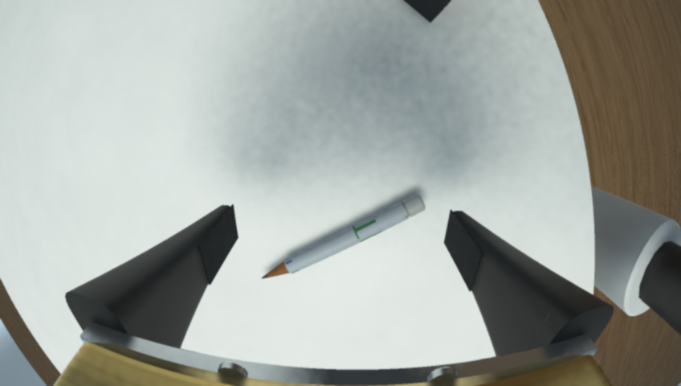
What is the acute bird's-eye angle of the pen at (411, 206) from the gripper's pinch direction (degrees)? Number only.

30

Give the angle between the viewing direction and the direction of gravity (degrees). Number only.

15

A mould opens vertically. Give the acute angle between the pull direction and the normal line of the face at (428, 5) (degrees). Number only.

69

